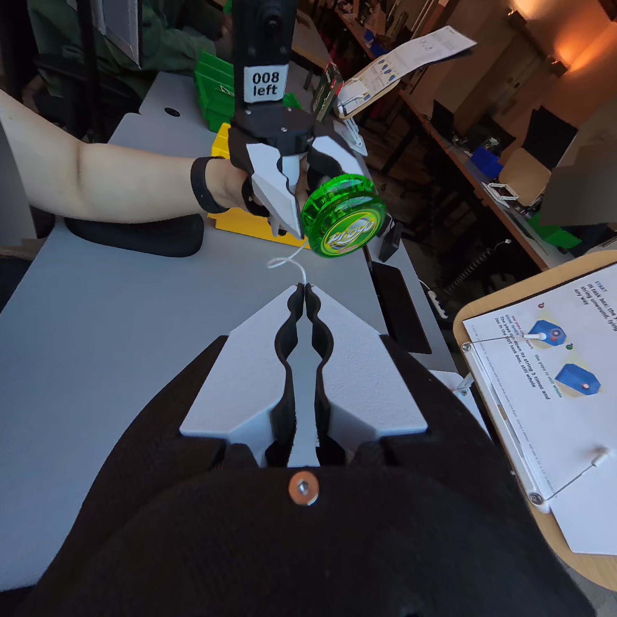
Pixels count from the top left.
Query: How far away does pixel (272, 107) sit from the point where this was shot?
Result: Looks like 0.244 m.
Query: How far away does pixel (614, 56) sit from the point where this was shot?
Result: Looks like 4.125 m.
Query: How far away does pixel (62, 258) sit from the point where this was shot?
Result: Looks like 0.349 m.
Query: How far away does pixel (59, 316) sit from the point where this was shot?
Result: Looks like 0.312 m.
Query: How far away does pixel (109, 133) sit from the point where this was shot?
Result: Looks like 0.887 m.
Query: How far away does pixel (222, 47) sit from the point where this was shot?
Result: Looks like 0.898 m.
